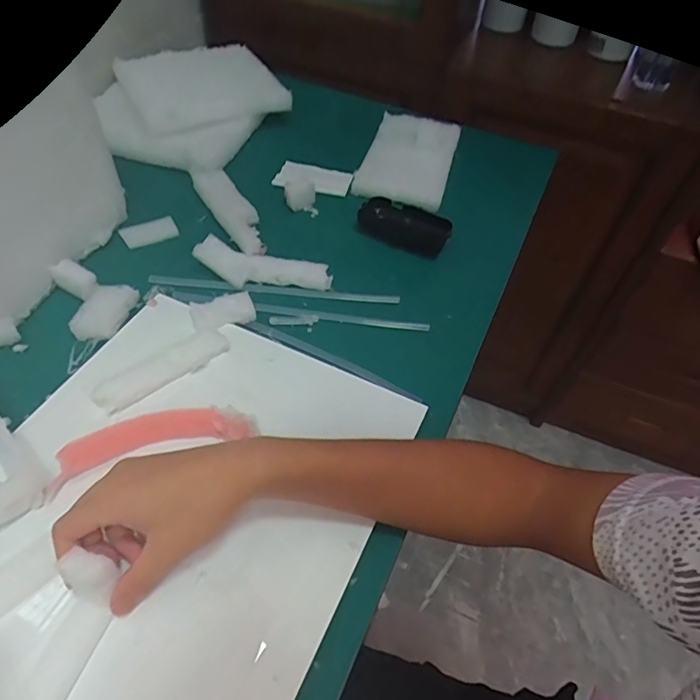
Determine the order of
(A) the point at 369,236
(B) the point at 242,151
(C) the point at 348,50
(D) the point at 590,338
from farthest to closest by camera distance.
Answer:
(D) the point at 590,338
(C) the point at 348,50
(B) the point at 242,151
(A) the point at 369,236

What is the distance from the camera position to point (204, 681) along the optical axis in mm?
325

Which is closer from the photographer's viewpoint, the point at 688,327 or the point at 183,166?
the point at 183,166

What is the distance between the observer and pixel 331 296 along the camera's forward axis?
1.831ft

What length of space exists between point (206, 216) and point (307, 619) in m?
0.463

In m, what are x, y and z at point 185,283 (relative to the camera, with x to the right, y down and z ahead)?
(-0.176, -0.071, 0.551)

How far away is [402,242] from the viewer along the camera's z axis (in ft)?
1.988

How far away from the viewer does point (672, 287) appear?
0.892m

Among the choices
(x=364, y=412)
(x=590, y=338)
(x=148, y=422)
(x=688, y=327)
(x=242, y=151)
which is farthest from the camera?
(x=590, y=338)

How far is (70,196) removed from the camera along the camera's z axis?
538mm

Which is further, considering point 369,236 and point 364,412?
point 369,236

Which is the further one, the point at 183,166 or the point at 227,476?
the point at 183,166

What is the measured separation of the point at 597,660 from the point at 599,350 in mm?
620

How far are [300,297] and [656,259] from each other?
0.673 meters

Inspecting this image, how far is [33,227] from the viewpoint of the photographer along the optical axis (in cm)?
50.9

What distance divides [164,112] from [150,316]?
12.96 inches

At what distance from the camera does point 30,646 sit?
33.2 centimetres

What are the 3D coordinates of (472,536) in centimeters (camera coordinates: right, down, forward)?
(9.0, 13.7, 37.8)

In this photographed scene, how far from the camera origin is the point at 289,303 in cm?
54.6

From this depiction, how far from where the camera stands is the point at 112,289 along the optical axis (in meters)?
0.515

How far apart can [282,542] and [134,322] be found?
0.268m

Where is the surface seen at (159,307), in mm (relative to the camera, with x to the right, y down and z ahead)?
(-193, -44, 522)

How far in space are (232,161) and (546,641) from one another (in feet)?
3.486
